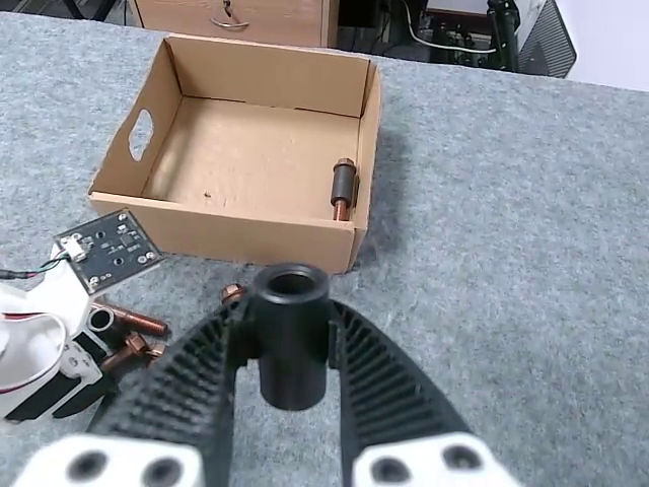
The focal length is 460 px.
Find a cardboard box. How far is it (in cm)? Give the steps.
Pixel: (256, 121)
Edges: (222, 258), (247, 43)
Span in pixels = sqrt((247 - 222)**2 + (258 - 43)**2) = 216 px
Real span ~ 18.6 cm
Distance = focal length * real span / span in pixels = 460 * 18.6 / 216 = 39.6 cm
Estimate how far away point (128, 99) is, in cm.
45.6
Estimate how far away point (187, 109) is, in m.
0.45
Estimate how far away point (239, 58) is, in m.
0.40
